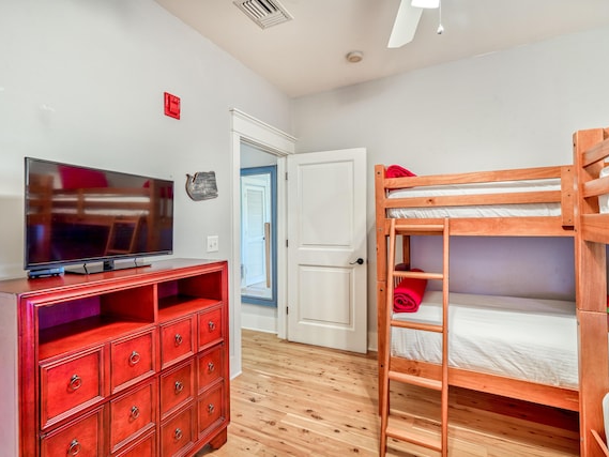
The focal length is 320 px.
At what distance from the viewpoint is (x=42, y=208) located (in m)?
1.25

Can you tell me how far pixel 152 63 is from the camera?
79.1 inches

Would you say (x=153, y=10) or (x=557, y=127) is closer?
(x=153, y=10)

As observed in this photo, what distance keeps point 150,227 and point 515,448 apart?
7.89 ft

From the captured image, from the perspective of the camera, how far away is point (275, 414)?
214cm

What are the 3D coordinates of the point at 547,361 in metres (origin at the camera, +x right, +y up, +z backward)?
(1.29, -0.70, -1.67)

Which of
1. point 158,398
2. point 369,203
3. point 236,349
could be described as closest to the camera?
point 158,398

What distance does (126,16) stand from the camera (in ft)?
6.08

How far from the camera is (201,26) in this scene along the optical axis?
7.51 ft

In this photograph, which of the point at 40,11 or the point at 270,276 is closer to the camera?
the point at 40,11

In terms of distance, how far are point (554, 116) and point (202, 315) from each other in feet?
10.0

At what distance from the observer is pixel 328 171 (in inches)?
129

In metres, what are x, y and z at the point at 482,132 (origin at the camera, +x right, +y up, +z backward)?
(1.58, 0.86, -2.80)

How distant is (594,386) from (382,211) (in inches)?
53.8

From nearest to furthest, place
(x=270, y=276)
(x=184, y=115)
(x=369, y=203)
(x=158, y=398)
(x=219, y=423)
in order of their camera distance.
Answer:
(x=158, y=398)
(x=219, y=423)
(x=184, y=115)
(x=369, y=203)
(x=270, y=276)

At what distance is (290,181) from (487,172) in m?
1.98

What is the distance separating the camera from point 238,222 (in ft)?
8.85

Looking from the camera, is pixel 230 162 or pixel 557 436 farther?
pixel 230 162

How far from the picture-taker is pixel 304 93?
138 inches

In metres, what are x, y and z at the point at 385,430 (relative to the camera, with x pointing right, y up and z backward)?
(0.45, -1.13, -1.76)

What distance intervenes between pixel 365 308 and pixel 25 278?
2.61 m

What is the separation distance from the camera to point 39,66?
147 centimetres

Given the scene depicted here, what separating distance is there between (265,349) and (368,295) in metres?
1.20
